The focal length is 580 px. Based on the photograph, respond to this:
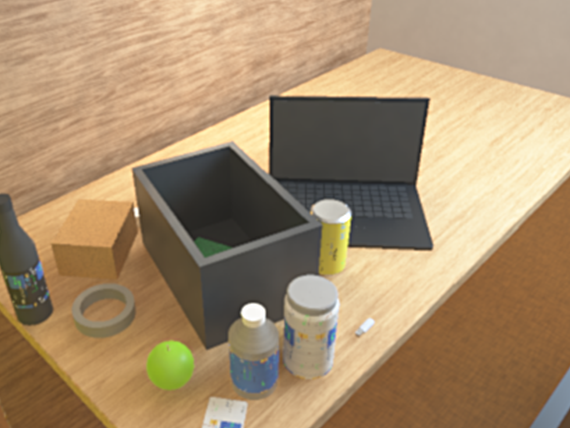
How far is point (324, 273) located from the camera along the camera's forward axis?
3.361 ft

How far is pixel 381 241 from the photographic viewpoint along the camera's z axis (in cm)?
109.4

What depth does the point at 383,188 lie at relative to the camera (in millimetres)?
1239

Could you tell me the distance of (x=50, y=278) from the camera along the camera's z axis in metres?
1.001

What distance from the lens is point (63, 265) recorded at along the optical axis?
39.01 inches

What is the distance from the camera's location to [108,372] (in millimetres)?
839

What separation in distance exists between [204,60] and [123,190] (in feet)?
1.412

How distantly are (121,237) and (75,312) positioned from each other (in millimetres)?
167

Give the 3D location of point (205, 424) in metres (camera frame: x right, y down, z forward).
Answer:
(-0.108, 0.285, 0.777)

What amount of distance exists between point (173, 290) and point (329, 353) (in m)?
0.296

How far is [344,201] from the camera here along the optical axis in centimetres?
119.8

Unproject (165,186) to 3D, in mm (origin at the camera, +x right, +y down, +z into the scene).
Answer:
(-218, -51, 1031)

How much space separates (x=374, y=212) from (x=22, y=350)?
0.917m

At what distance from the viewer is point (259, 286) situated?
0.867 m

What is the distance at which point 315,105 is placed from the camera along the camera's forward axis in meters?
1.168

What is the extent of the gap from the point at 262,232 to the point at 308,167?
255 millimetres

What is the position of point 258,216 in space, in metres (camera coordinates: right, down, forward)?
(-0.048, 0.005, 1.037)
